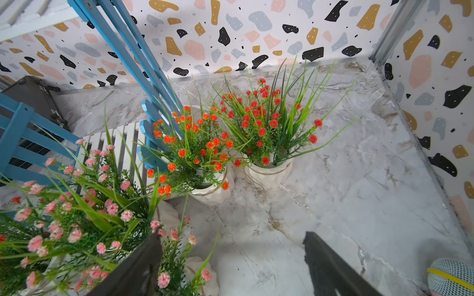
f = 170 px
**pointing at the pink plant seen at 163,279: required horizontal and vertical move
In metres, please.**
left 0.067, down 0.087

**In this image, is the pot seen at 214,192 less than 0.09 m from the tips of the fingers?**
Nope.

**How far ahead of the fingertips, in the direction they point, is the pink plant seen at 163,279, in metres? Number only.**
0.025

